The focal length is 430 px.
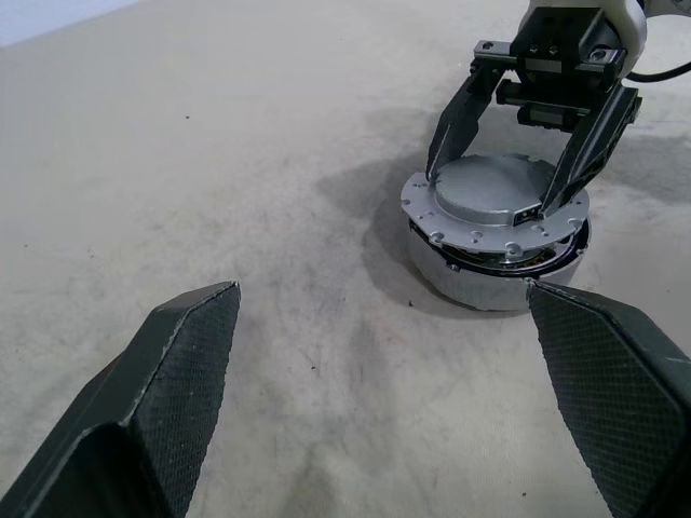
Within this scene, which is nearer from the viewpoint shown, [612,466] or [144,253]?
[612,466]

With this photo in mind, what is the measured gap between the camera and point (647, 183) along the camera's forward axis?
269mm

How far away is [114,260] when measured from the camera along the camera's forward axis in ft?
0.834

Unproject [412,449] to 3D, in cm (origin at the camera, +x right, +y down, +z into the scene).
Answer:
(2.6, 7.4, 16.5)

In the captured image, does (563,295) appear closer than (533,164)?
Yes

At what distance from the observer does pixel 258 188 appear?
0.294 metres

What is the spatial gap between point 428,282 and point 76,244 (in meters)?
0.222

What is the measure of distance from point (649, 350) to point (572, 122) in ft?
0.651

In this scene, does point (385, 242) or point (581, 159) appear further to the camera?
point (385, 242)

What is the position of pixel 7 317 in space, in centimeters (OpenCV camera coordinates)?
(-18.8, 3.1, 23.0)

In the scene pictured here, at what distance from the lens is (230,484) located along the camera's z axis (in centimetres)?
16.1

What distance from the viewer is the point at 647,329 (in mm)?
70

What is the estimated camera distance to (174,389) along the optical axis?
0.221 ft

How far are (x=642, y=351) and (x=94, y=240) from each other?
0.293 meters

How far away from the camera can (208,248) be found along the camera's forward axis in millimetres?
255

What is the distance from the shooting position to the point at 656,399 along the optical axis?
6.0cm

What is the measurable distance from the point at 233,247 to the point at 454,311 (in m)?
0.133

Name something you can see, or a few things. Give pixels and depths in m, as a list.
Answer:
- round grey motor housing (476, 289): 0.199 m
